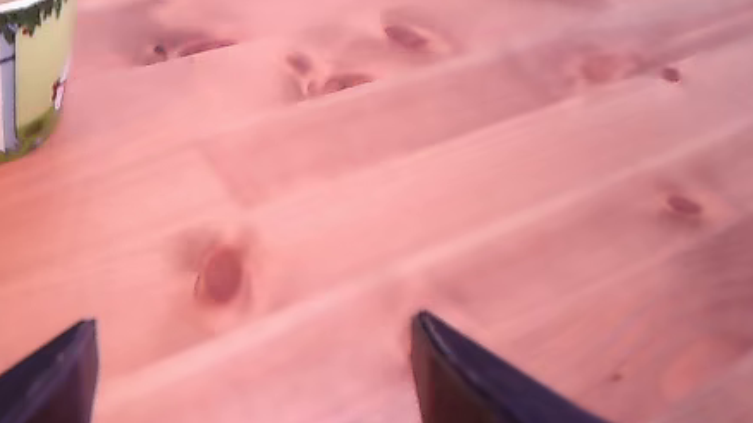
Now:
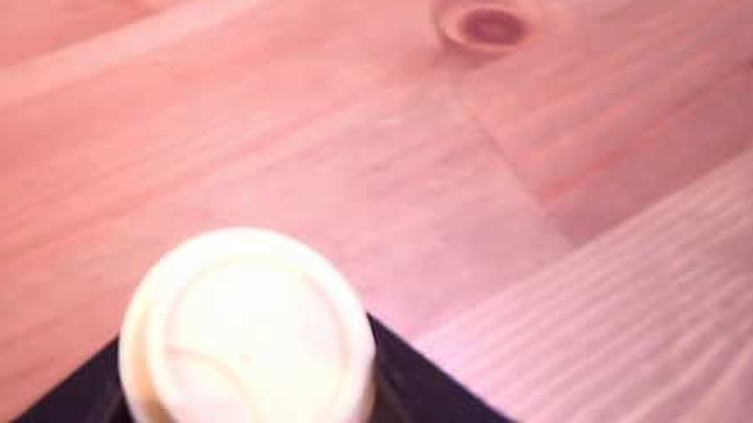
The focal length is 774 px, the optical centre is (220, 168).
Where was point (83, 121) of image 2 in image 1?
[175, 415]
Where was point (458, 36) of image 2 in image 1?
hidden
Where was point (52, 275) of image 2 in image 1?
out of view
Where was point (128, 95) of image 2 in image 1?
[203, 396]
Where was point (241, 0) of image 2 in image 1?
[274, 327]
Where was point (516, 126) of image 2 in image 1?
hidden
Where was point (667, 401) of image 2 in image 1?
out of view
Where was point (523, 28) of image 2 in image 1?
hidden
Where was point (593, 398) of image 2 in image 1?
out of view
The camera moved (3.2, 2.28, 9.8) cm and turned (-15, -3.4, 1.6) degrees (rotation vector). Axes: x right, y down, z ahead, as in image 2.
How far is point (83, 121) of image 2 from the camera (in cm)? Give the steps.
Same point in image 1: (175, 415)
Lens distortion: small
With the camera's turn undone = (175, 415) rotated by (15, 3.4, -1.6) degrees = (226, 205)
Disparity in x = 226 − 83 = 143 px
Pixels from centre = 226 − 220 = 6 px
Depth = (focal length × move right − pixels from centre × move ahead) ÷ disparity = (774 × 3.2 − 6 × 9.8) ÷ 143 = (2476.8 − 58.8) ÷ 143 = 2418 ÷ 143 = 16.9 cm
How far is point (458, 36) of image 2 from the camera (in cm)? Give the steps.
Same point in image 1: hidden, so can't triangulate
Depth ≈ 18.9 cm
